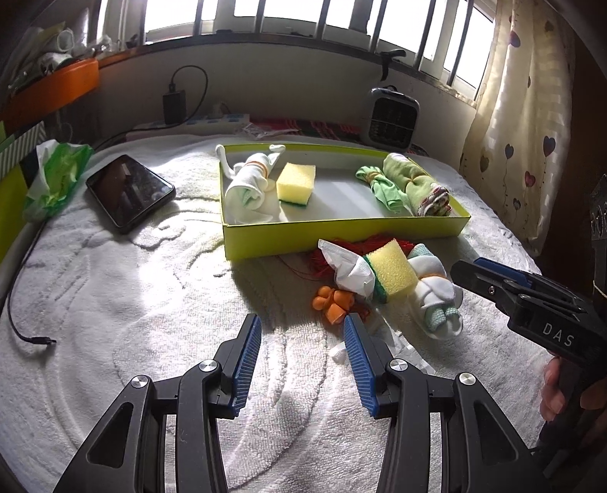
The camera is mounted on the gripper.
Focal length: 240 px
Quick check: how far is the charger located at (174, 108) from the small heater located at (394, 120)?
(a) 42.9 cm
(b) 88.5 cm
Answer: (a) 42.9 cm
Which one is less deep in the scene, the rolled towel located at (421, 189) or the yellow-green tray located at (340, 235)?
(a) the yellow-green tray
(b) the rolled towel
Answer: (a) the yellow-green tray
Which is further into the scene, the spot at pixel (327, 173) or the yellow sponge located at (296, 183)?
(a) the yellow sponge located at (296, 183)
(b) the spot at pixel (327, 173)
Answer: (b) the spot at pixel (327, 173)
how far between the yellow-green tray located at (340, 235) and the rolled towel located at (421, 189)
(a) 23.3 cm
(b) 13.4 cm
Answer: (b) 13.4 cm
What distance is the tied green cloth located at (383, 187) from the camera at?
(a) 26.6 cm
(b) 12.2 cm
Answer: (a) 26.6 cm
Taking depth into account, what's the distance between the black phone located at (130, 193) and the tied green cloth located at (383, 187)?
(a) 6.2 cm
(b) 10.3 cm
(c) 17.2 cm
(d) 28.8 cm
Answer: (d) 28.8 cm
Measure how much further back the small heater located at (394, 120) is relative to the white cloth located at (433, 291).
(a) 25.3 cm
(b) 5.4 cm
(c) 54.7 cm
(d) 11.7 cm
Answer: (a) 25.3 cm
